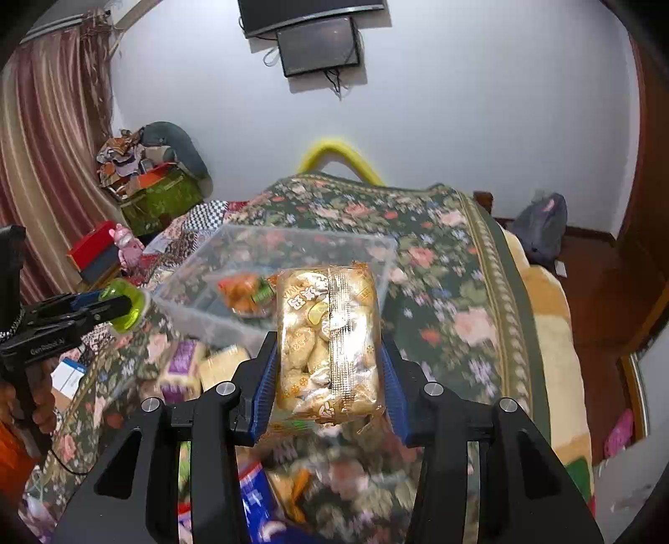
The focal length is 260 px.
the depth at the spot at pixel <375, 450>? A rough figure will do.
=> 0.18 meters
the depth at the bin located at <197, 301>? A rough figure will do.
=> 0.32 meters
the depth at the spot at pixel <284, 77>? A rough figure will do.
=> 1.06 meters
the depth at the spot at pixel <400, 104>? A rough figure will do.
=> 1.05 meters
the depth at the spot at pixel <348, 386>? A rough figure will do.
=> 0.10 meters
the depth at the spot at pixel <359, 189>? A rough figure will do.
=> 0.64 meters
